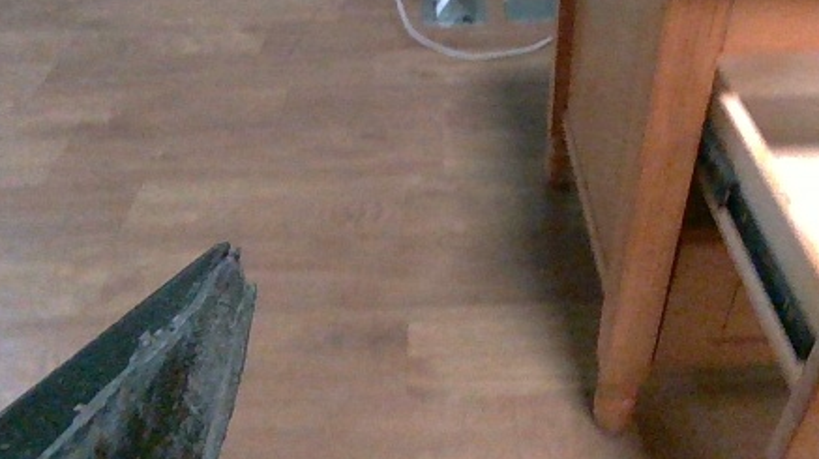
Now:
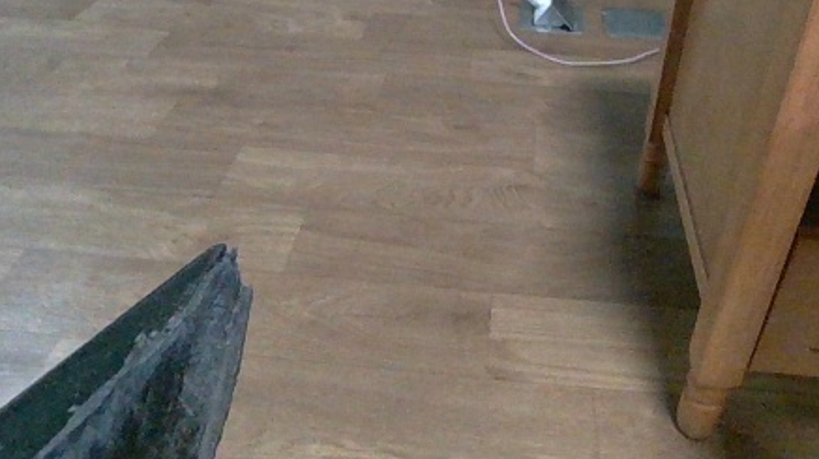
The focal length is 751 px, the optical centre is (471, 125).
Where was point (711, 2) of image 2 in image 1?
[589, 5]
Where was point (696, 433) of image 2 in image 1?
[612, 429]
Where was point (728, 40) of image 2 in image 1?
[604, 46]
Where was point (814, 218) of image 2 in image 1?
[692, 222]
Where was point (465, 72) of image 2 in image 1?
[369, 77]
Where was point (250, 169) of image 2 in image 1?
[152, 206]
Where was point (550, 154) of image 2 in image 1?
[458, 155]
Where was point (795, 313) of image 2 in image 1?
[689, 312]
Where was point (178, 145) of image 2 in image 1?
[74, 188]
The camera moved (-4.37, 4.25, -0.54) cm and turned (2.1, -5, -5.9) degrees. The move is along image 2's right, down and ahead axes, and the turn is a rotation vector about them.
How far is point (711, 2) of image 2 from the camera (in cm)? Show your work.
Same point in image 1: (589, 5)
Lens distortion: small
Without the rotation = (589, 5) rotated by (-2.1, 5, 5.9) degrees = (667, 47)
Shift in y = 47 - 2 = 45 px
Pixels from centre = 47 - 125 = -78 px
Depth = (focal length * move down - pixels from centre * move ahead) / shift = (751 * 4.25 - (-78) * (-0.54)) / 45 = (3191.75 - 42.12) / 45 = 3149.63 / 45 = 70.0 cm
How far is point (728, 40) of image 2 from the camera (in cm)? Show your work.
Same point in image 1: (604, 46)
Lens distortion: small
Without the rotation = (604, 46) rotated by (-2.1, 5, 5.9) degrees = (678, 90)
Shift in x = 678 - 728 = -50 px
Pixels from centre = 678 - 471 = 207 px
Depth = (focal length * move right - pixels from centre * move ahead) / shift = (751 * (-4.37) - 207 * (-0.54)) / (-50) = (-3281.87 - (-111.78)) / (-50) = -3170.09 / (-50) = 63.4 cm
